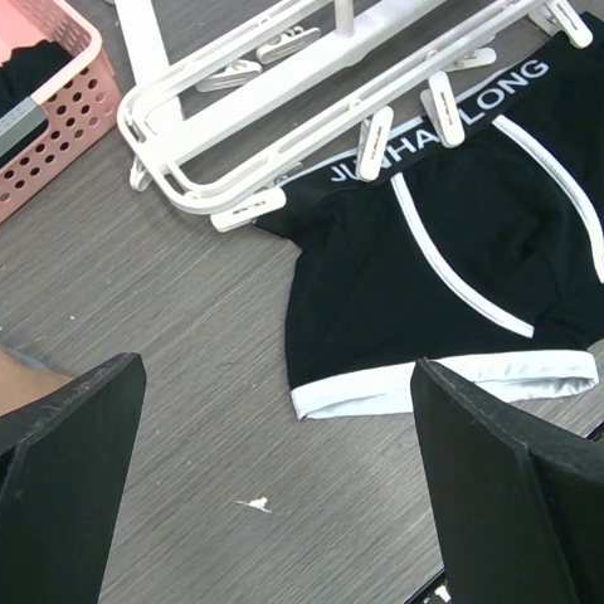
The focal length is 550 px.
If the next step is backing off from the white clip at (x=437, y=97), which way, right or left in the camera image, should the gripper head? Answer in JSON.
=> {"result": "left"}
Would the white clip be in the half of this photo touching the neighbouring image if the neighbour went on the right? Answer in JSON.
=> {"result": "yes"}
